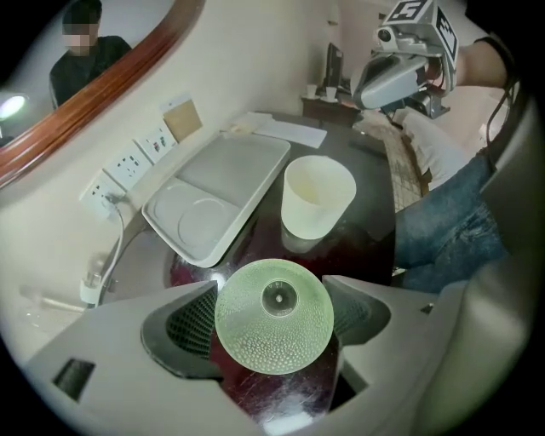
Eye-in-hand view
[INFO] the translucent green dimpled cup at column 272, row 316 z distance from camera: 7.0 centimeters
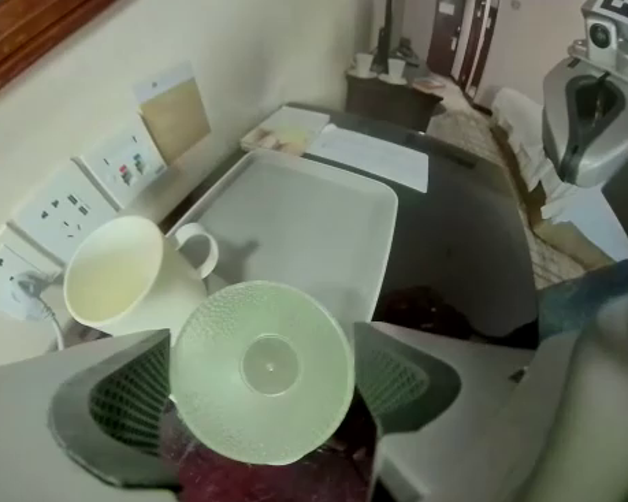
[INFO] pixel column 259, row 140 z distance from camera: 33.0 centimeters
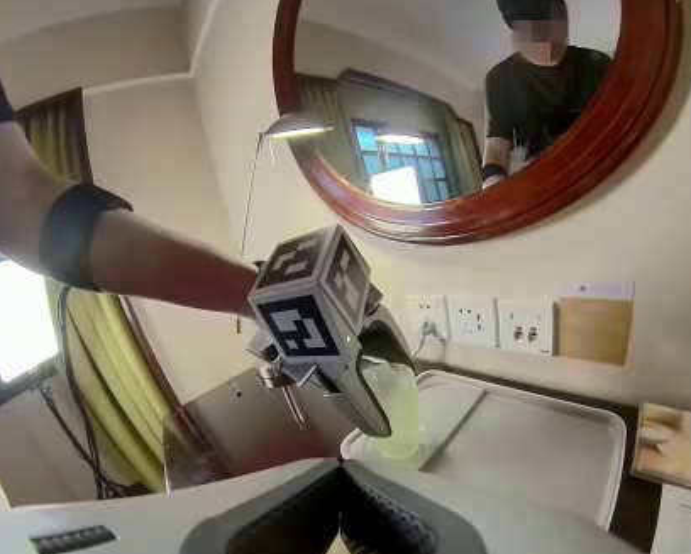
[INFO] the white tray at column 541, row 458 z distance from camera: 20.1 centimeters
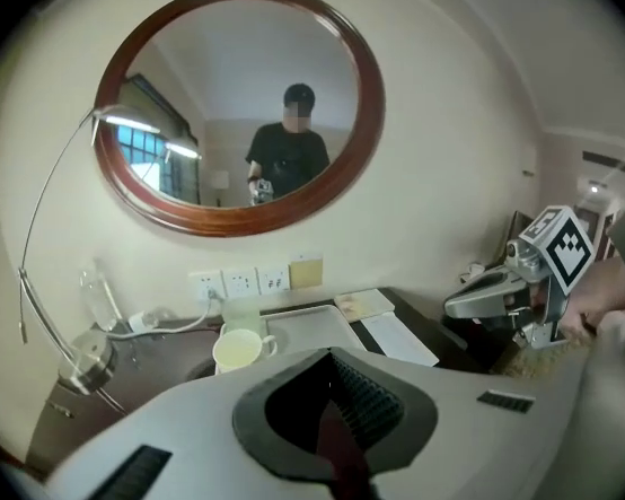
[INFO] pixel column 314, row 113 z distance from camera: 37.9 centimeters
